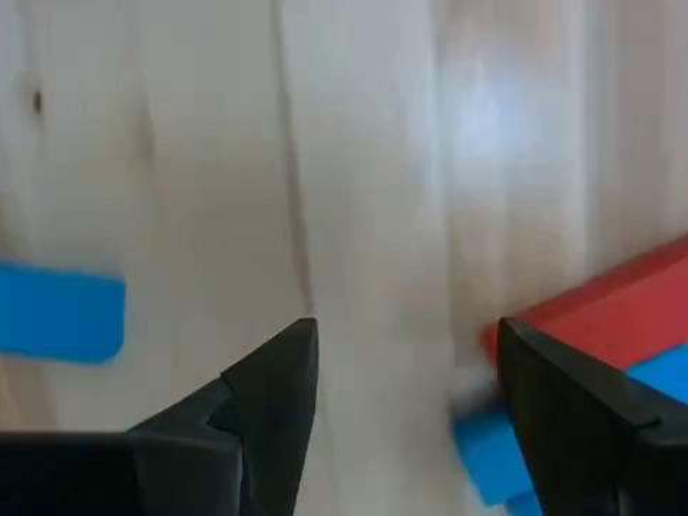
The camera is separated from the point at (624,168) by 14.0 cm.
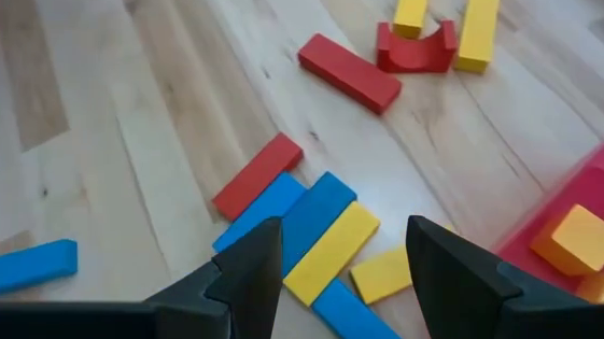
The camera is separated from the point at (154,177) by 29.2 cm.
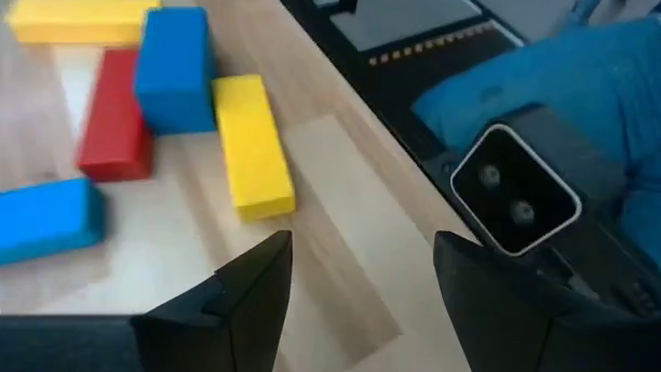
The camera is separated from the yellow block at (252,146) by 15.5 cm.
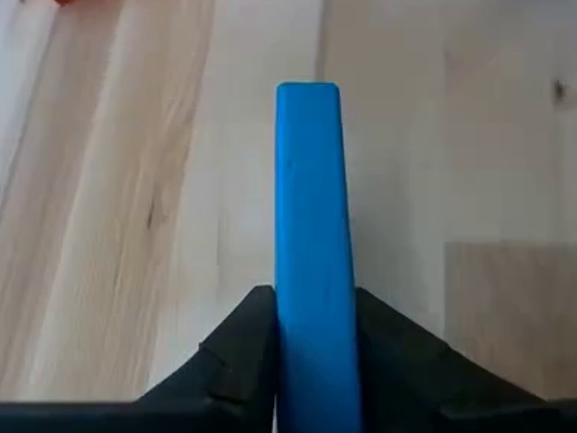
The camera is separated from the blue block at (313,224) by 9.4 cm.
